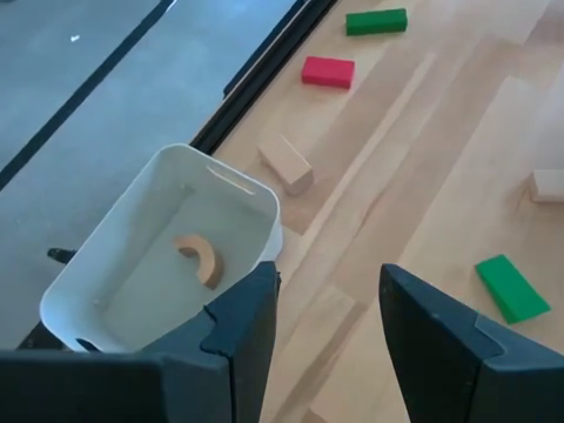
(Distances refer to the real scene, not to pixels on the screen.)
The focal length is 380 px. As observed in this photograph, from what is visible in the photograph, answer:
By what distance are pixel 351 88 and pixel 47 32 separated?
2.014 meters

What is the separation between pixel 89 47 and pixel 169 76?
480 mm

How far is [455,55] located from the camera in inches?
18.04

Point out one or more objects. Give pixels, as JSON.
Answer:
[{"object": "clear bin", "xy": [133, 252]}]

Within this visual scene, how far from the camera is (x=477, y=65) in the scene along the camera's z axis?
0.448 meters

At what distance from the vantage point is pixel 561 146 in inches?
15.41

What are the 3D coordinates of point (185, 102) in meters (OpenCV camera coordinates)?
(-0.396, -0.444, 1.574)

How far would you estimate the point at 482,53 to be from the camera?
45.4 cm

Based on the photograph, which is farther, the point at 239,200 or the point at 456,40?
the point at 456,40

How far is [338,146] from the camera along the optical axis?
0.433 meters

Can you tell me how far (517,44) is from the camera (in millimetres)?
451

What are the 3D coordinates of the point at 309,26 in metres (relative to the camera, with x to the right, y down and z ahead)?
(0.036, -0.243, 0.500)

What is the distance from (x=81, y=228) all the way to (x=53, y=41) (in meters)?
1.050

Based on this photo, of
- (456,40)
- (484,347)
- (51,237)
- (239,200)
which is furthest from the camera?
(51,237)

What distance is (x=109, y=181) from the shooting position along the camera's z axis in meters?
1.467

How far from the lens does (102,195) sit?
144.7cm

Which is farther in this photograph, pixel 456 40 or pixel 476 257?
pixel 456 40

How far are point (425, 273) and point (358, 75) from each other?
0.833ft
